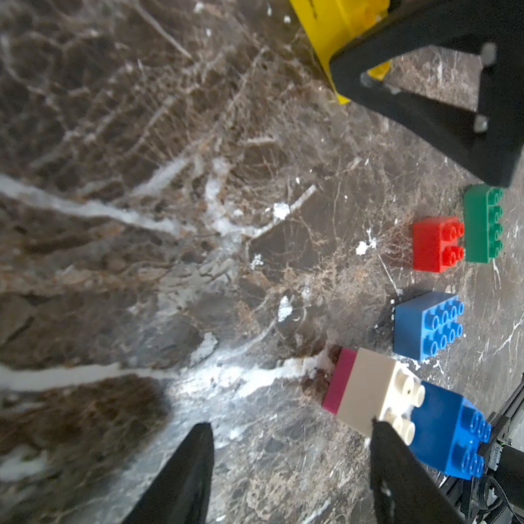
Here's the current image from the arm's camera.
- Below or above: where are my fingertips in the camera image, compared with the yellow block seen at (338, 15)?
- The fingertips appear below the yellow block seen at (338, 15) in the camera image.
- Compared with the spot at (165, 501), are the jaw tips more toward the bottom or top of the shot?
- The jaw tips are closer to the top edge than the spot at (165, 501).
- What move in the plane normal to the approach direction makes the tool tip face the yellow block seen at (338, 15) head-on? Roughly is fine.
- Go 1 in to the right and 5 in up.
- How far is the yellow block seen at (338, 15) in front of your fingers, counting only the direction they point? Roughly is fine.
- 3 in or so.
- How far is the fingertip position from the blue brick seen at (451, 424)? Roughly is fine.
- I estimate 3 in.
